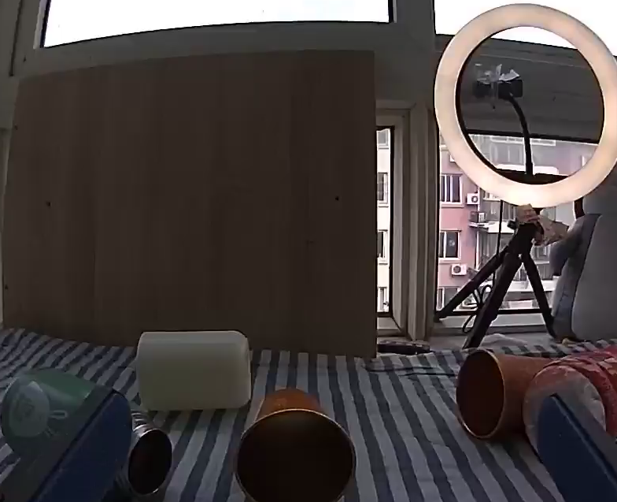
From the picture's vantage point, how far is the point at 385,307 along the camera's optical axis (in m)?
0.733

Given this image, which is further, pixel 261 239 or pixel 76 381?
pixel 261 239

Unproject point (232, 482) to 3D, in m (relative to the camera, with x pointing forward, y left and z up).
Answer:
(0.305, 0.054, -0.159)

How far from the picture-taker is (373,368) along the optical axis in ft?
1.739

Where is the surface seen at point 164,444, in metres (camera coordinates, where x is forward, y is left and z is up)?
(0.288, 0.094, -0.125)

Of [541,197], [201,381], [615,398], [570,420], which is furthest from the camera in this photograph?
[541,197]

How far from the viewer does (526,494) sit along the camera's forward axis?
268 mm

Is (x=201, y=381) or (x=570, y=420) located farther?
(x=201, y=381)

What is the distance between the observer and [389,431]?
37.9 cm

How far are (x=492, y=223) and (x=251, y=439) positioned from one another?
55.1 cm

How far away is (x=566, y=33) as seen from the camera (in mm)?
449

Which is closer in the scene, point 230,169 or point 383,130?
point 230,169

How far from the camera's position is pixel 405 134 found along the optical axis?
2.192 ft

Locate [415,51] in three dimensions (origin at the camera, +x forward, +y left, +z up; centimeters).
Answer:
(63.6, -15.0, 28.3)

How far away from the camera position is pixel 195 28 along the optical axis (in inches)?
25.63

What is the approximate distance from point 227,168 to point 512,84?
399mm

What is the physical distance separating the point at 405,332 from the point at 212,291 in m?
0.286

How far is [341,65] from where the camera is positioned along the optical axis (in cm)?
61.2

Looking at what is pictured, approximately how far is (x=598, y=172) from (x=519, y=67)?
0.214 metres

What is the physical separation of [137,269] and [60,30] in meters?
0.446

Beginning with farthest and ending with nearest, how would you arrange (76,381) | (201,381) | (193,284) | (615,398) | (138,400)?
(193,284) > (138,400) > (201,381) > (76,381) > (615,398)

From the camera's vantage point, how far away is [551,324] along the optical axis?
2.108 ft

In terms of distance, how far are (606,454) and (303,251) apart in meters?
0.539
